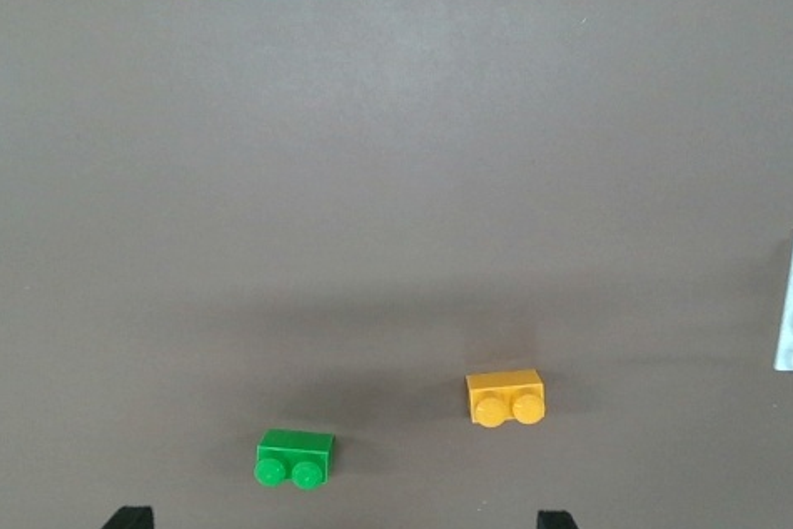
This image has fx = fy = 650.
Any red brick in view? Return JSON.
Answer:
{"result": false}
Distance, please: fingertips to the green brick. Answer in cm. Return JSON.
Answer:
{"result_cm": 41.2}
